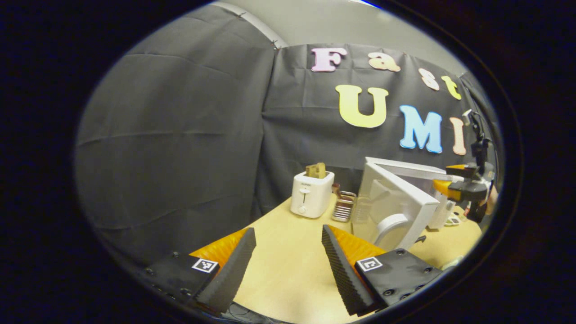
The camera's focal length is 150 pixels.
Prompt: how far is point (362, 125) from point (319, 95) in real life
(in centimeters) Roughly is fine. Number only.
Response: 37

Prompt: What's the range from the camera to point (294, 243) in centimeters? Roughly is fine. Number only.
Response: 38

Prompt: Give me the range from the camera to point (231, 220). (in centimeters) Roughly is fine. Number only.
Response: 78

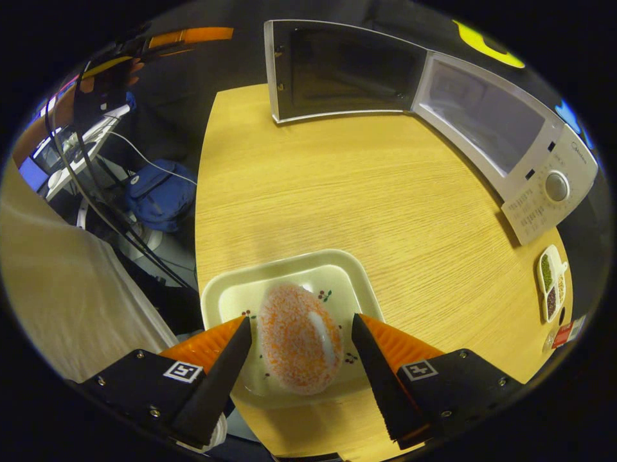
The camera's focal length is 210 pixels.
Prompt: how far is point (164, 194) from point (193, 350) in real life
(in centimeters) Roughly is fine. Number only.
Response: 75

Prompt: What's the range from the camera to point (402, 302) in centimeters? Roughly is fine. Number only.
Response: 18

Prompt: Give me the range from the camera to point (164, 194). (in centimeters) Roughly is fine. Number only.
Response: 62

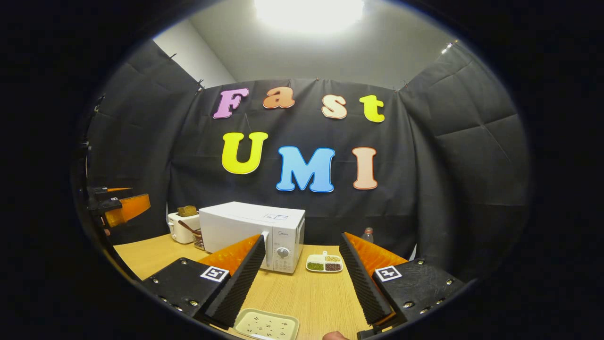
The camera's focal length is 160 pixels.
Prompt: how far is point (251, 136) from point (214, 92) in real life
(in centimeters) Roughly is fine. Number only.
Response: 72

Prompt: What's the range from the camera to point (303, 227) in centimeters? Roughly is fine. Number only.
Response: 66

Prompt: Give me the range from the camera to point (292, 121). (in centimeters) Roughly is fine. Number only.
Response: 97

